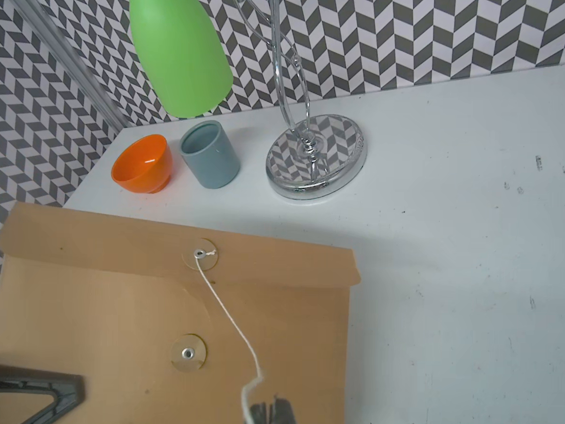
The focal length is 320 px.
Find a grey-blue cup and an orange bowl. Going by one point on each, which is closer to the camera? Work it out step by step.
Grey-blue cup: pixel (198, 153), depth: about 46.6 cm
Orange bowl: pixel (144, 174), depth: about 53.2 cm
Depths: 46.6 < 53.2
Closer to the camera: grey-blue cup
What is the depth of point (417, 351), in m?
0.282
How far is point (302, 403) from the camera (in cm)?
22.3
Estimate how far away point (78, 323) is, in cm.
21.1
